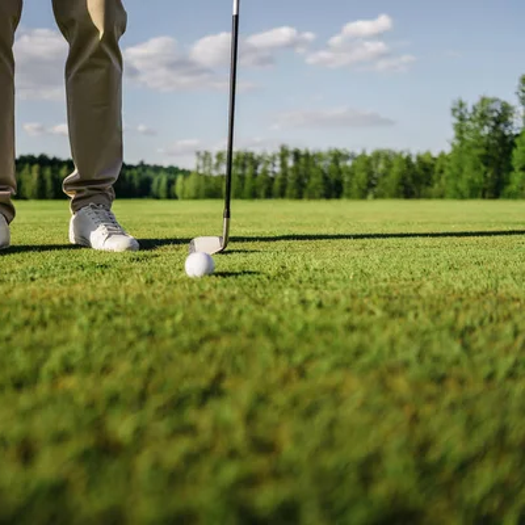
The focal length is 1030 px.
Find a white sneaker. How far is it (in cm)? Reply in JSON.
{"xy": [100, 230], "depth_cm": 235.0}
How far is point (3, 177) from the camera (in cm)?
236.2
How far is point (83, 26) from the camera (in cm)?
238.0
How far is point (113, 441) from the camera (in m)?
1.22
